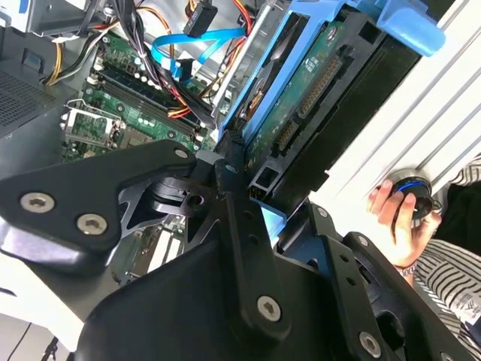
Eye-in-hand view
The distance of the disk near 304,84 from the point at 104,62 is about 34.0 centimetres.
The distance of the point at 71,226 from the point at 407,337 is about 9.4 centimetres.
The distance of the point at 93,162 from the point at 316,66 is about 7.9 centimetres.
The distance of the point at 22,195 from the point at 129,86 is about 33.7 centimetres.
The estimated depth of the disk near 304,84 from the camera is 10.8 centimetres.
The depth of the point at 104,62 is 36.7 centimetres.
